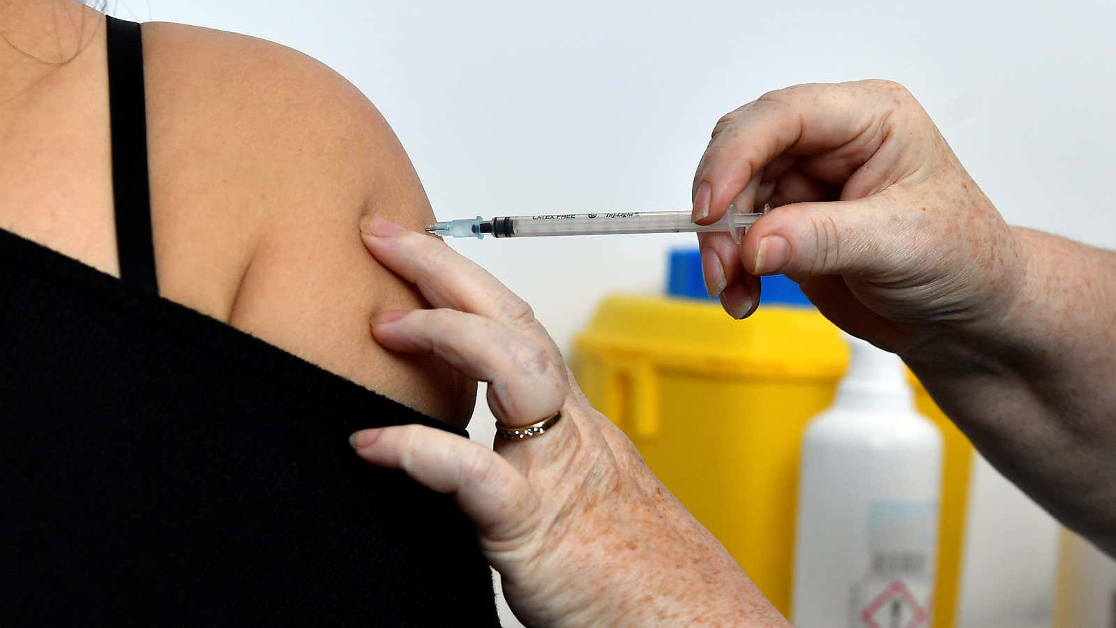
**Question:** What's the minimum gripper opening that fits around the white plastic bottle? Reply in plain English.
**Answer:** The physical width of the white plastic bottle comes out to 7.1 cm.

**Question:** depth of the yellow bin lid at (714, 339)
Reply in plain English.
**Answer:** The z-distance from the camera to the yellow bin lid at (714, 339) is 82.4 cm.

**Question:** Depth to the white plastic bottle, please. Reply in plain English.
**Answer:** In camera coordinates, the white plastic bottle has a depth of 80.1 cm.

**Question:** Work out how far the yellow bin lid at (714, 339) is from the blue bin lid at (695, 282). Reply in plain English.
**Answer:** The distance of the yellow bin lid at (714, 339) from the blue bin lid at (695, 282) is about 5.7 cm.

